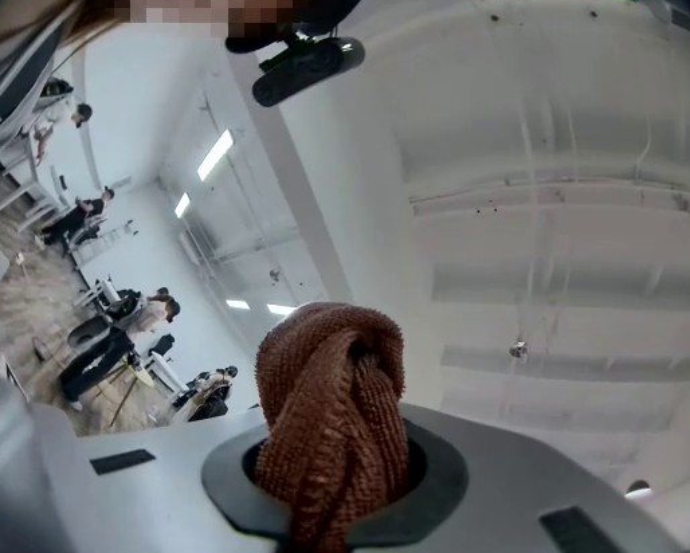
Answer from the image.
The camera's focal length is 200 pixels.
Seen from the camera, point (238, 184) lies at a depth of 3439 millimeters.
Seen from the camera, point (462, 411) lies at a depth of 3560 millimeters.
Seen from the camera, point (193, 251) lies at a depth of 5393 millimeters.
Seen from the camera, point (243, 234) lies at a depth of 4235 millimeters.
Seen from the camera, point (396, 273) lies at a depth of 1931 millimeters.
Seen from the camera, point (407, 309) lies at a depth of 2154 millimeters.
